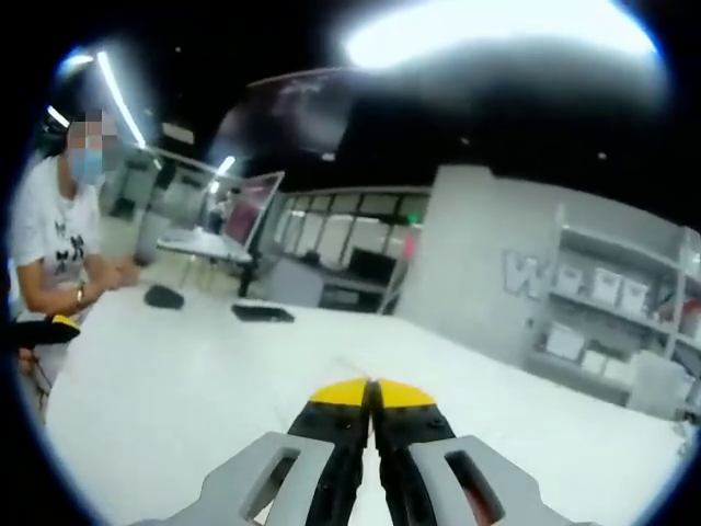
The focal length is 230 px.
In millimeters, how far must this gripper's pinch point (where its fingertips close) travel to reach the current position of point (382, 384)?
29

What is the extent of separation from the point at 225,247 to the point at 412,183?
405.7 centimetres

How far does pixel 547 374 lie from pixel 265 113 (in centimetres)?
311.7

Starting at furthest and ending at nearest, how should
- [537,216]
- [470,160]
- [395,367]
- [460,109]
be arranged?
[470,160] → [537,216] → [460,109] → [395,367]

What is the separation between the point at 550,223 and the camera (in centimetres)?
231.6

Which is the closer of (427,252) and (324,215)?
(427,252)

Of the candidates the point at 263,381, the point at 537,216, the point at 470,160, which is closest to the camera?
the point at 263,381

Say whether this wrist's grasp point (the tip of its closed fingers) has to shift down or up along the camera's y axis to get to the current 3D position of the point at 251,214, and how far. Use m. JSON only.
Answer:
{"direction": "up", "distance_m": 0.220}

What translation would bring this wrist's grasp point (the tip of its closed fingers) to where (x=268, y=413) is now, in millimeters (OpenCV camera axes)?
(-130, 122, 104)

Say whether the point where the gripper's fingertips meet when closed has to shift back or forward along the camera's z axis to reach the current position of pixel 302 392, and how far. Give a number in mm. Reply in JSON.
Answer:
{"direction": "forward", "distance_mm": 179}

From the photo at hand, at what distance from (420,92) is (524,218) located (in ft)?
6.962

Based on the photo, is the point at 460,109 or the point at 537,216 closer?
the point at 460,109

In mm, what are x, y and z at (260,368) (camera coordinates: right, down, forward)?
(-168, 158, 325)

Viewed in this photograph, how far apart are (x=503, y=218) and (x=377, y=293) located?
79.78 inches

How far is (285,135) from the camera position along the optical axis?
564mm

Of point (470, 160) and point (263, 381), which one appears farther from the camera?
point (470, 160)

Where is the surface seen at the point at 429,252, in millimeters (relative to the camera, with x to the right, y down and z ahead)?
(938, -269, 3199)

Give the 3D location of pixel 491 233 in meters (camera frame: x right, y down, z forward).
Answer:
(1.728, -0.510, 2.781)

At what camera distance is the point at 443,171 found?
328.9 centimetres

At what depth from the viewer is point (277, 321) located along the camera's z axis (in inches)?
22.07

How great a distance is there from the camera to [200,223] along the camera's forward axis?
360.5 cm

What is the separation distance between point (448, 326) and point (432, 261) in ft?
3.036

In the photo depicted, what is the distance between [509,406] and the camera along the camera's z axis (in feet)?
1.325

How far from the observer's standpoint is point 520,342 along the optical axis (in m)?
2.227

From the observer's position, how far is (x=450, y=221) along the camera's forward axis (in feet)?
10.234

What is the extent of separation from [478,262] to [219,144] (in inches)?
118.41

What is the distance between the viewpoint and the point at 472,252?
2875 mm
